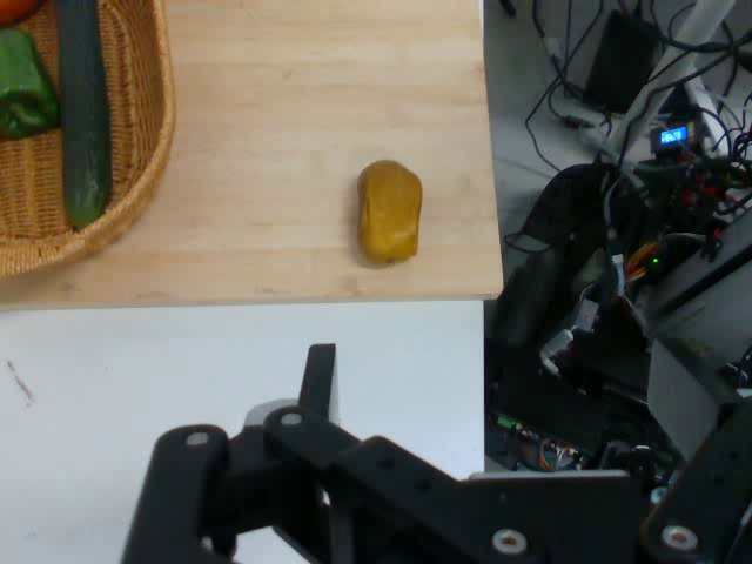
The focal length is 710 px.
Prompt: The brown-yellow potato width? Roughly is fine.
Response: 5 centimeters

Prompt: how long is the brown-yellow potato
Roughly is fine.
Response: 9 centimeters

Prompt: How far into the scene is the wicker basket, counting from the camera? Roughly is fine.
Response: 65 centimeters

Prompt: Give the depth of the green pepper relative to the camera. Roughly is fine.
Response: 60 centimeters

